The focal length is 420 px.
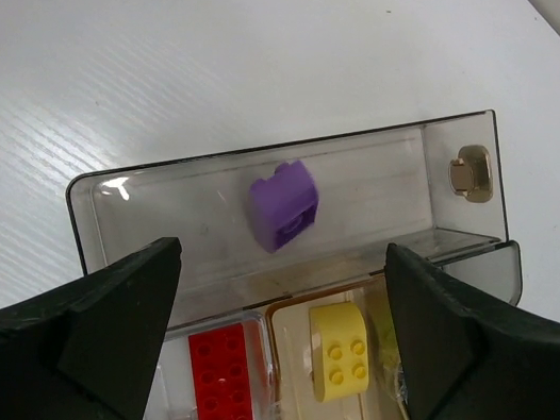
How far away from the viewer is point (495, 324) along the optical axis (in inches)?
2.92

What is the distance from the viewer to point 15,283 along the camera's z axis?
8.99 inches

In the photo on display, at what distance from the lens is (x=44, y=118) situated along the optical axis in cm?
22.6

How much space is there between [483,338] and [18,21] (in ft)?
0.843

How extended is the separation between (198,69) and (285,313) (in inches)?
6.33

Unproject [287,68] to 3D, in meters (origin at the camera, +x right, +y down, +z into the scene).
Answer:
(0.005, -0.089, 0.262)

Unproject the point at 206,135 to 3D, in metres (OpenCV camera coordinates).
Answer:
(-0.044, -0.044, 0.251)

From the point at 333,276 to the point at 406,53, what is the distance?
166 millimetres

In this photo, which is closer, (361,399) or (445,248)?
(445,248)

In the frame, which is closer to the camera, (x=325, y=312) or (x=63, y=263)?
(x=63, y=263)

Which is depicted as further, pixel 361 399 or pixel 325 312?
pixel 361 399

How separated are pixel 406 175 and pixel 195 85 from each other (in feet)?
0.506

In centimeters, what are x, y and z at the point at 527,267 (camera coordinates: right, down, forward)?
(20.1, 4.7, 33.0)

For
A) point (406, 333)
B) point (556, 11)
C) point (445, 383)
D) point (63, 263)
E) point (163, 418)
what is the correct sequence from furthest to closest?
point (556, 11) > point (163, 418) > point (63, 263) > point (406, 333) > point (445, 383)

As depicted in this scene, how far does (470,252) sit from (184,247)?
168 millimetres

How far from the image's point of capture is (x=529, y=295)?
0.333m

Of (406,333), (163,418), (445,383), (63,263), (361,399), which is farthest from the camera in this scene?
(361,399)

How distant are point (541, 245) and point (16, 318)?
367 mm

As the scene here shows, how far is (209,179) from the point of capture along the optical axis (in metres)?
0.254

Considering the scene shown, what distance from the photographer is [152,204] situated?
0.246 metres

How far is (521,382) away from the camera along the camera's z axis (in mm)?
58

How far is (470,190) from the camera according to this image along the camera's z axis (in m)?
0.264

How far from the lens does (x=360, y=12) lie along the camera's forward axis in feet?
0.897
